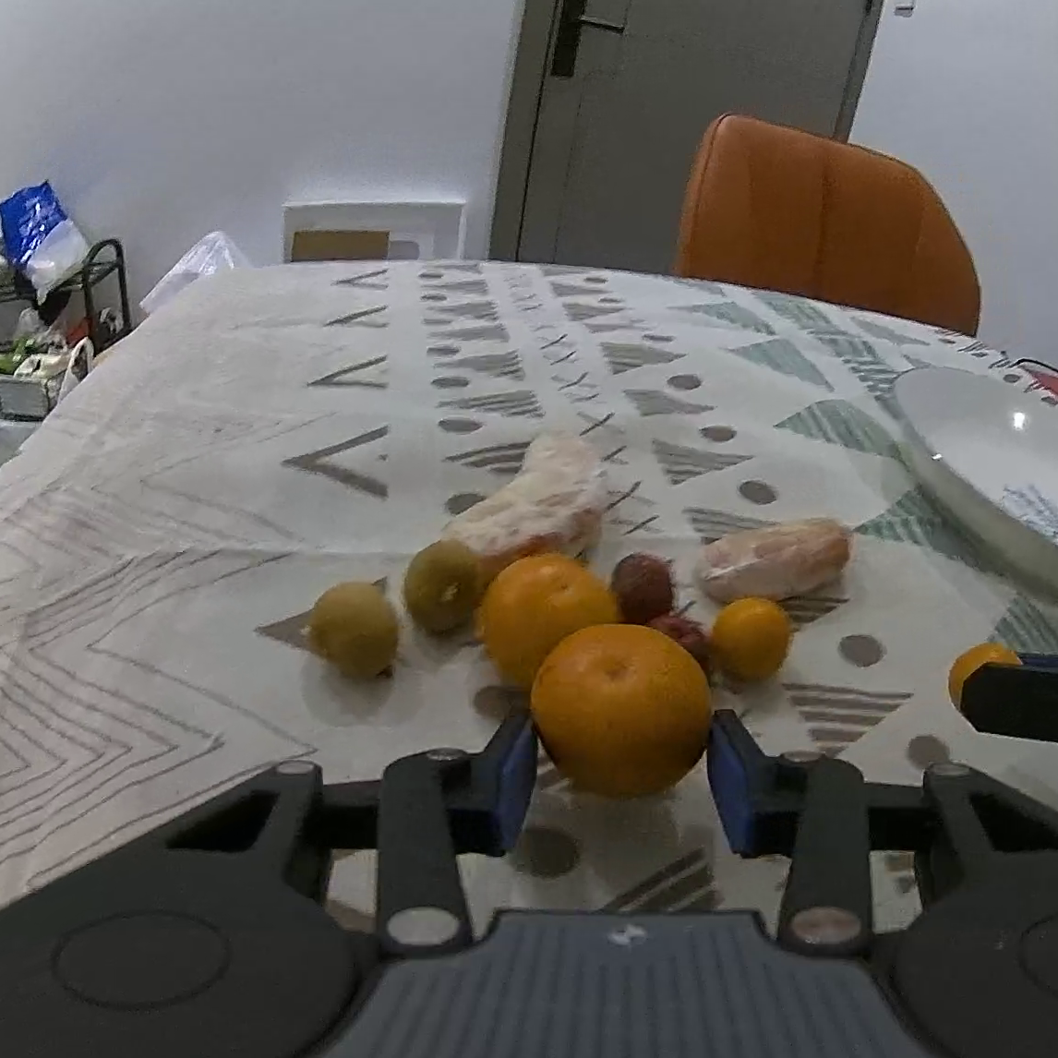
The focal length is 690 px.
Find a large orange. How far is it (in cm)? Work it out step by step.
Pixel: (620, 698)
Opposite edges: (532, 710), (710, 710)
Size in pixels = 710 − 532 = 178 px
Real size ≈ 3.9 cm
Distance from the camera = focal length × real size / size in pixels = 690 × 3.9 / 178 = 15.1 cm
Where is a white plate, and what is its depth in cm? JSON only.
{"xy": [1015, 469], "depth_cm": 36.9}
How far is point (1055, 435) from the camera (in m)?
0.377
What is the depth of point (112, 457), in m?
0.234
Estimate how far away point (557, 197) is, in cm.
150.5
